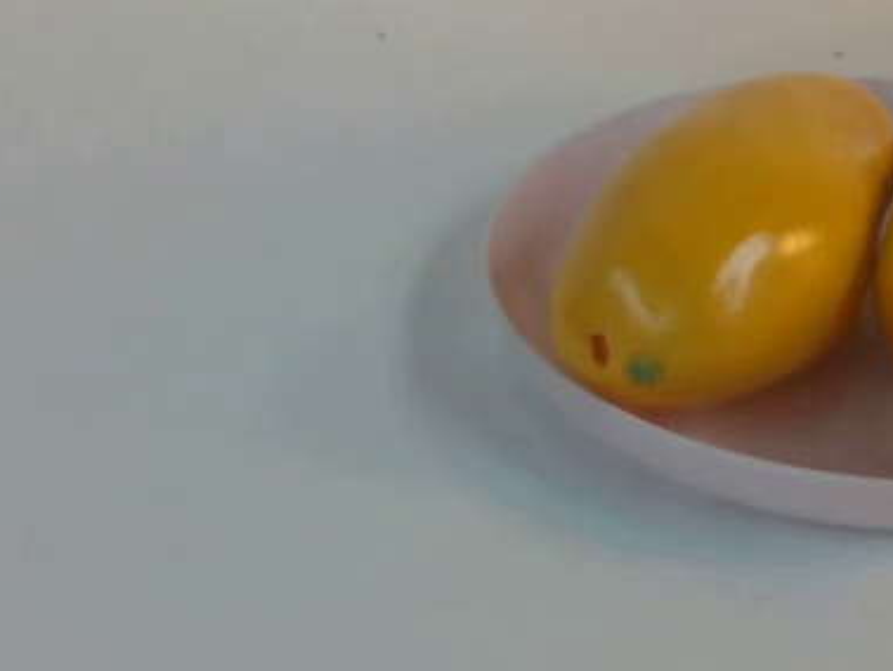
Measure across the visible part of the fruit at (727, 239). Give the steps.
Physical size ≈ 6.0 cm
Opposite edges: (597, 202), (867, 279)
Size in pixels = sqrt((867 - 597)^2 + (279 - 202)^2) = 281 px
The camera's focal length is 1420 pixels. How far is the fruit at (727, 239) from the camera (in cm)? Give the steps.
Distance = focal length * physical size / size in pixels = 1420 * 6.0 / 281 = 30.3 cm
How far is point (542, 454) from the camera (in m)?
0.337
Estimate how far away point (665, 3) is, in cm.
51.0
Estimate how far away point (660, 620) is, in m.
0.294
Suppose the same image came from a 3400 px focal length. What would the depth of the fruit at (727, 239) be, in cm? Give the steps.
Distance = focal length * physical size / size in pixels = 3400 * 6.0 / 281 = 72.6 cm
